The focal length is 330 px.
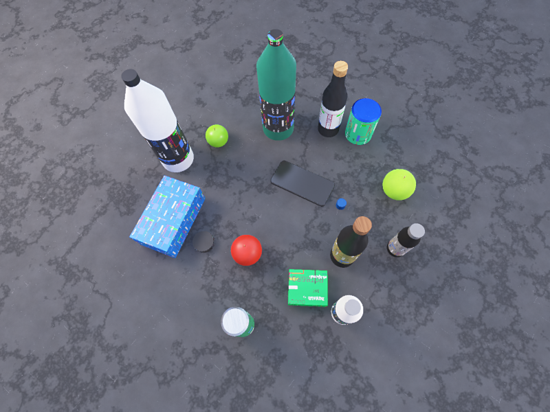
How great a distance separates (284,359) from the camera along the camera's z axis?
0.726 m

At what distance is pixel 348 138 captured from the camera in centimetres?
91.5

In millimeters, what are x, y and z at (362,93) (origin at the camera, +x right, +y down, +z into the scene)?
(259, -335, 990)

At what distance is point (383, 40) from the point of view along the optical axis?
3.498ft

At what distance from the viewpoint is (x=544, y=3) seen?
110.7 cm

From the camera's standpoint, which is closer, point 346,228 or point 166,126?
point 346,228

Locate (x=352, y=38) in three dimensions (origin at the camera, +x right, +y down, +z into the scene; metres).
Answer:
(0.248, -0.539, 1.073)

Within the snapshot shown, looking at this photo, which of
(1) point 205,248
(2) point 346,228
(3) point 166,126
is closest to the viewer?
(2) point 346,228

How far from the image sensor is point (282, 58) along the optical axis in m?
0.695

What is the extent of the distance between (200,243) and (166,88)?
1.695 feet

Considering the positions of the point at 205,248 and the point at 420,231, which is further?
the point at 205,248

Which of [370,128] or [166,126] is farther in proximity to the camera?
[370,128]

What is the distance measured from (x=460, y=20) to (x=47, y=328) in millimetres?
1468

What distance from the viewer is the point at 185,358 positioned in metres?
0.732

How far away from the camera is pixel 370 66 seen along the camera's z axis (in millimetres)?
1026

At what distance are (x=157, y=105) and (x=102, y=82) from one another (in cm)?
48.1

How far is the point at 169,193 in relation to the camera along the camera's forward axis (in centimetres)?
81.1

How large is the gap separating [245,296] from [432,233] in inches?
18.93

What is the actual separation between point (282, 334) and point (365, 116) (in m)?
0.554

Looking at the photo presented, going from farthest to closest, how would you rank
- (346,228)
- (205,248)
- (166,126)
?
(205,248) → (166,126) → (346,228)

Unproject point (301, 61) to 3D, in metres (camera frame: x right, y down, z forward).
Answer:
(0.082, -0.451, 1.042)

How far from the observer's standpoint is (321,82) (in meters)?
1.010

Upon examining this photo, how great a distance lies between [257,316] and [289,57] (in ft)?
1.881
